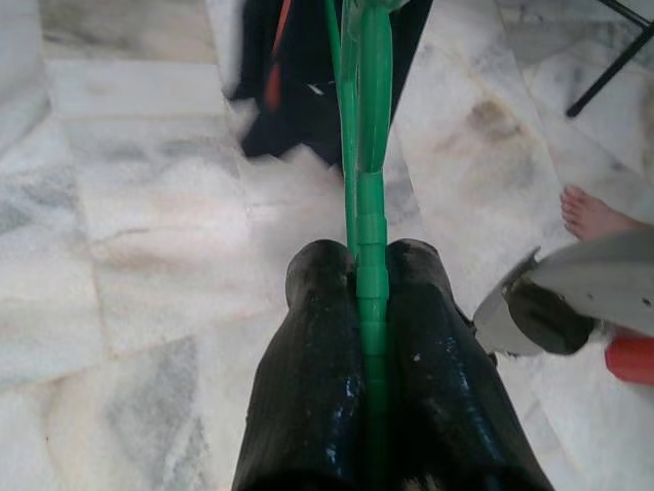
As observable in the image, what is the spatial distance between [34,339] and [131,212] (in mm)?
250

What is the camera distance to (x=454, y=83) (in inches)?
34.38

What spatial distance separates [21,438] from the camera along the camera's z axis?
0.62m

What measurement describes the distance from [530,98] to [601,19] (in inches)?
11.62

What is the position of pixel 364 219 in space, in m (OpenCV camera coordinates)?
(0.007, -0.005, 0.078)

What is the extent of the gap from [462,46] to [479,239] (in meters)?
0.43

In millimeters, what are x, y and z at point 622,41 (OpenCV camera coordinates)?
(691, -477, 955)

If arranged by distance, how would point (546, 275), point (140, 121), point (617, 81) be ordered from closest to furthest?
1. point (546, 275)
2. point (140, 121)
3. point (617, 81)

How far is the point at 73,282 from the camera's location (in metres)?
0.67

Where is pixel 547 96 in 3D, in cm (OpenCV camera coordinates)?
(48.6, -32.9, 89.8)

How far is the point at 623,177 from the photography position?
2.910ft

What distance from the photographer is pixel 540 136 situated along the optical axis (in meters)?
0.88

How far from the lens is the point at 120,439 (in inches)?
24.94

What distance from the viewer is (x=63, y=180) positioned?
0.70 m

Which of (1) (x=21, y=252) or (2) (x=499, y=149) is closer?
(1) (x=21, y=252)

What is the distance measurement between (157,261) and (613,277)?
639 millimetres

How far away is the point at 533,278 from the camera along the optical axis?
358 millimetres

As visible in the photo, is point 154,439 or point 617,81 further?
point 617,81

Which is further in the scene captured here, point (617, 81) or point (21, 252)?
point (617, 81)

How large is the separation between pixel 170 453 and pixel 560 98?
3.402 feet

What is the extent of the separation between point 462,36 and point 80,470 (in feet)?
3.56

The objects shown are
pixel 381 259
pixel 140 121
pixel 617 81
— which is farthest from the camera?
pixel 617 81

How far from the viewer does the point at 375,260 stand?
0.07 m
